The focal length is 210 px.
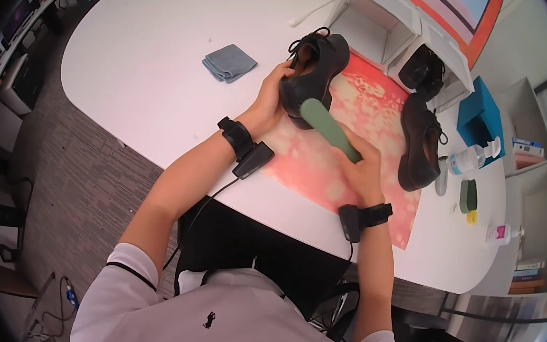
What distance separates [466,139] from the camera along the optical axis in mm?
484

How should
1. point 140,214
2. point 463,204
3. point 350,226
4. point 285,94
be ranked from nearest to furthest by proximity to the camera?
point 140,214, point 285,94, point 350,226, point 463,204

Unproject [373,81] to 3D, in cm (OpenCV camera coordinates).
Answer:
(27.2, -24.7, 47.2)

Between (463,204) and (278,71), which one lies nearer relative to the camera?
(278,71)

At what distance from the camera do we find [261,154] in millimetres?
331

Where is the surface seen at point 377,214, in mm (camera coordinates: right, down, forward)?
(182, 77, 322)

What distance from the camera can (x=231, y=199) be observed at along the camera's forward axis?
348mm

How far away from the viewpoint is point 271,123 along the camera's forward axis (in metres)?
0.353

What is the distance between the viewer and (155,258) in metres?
0.209

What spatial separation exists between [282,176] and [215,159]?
0.125 m

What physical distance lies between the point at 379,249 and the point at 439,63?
2.027ft

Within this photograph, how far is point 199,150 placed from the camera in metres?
0.300

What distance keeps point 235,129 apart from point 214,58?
0.214 m

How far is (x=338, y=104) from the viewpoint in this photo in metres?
0.430

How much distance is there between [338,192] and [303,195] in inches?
2.78

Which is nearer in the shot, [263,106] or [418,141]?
[263,106]

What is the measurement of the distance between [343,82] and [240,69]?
24.6 cm

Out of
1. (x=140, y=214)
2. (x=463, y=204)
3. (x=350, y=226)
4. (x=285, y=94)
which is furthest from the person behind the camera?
(x=463, y=204)

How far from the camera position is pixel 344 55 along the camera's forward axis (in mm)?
358

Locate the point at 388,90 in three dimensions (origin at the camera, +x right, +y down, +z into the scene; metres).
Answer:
(0.322, -0.228, 0.476)

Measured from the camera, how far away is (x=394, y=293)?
0.965 meters

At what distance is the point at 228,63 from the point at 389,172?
17.11 inches
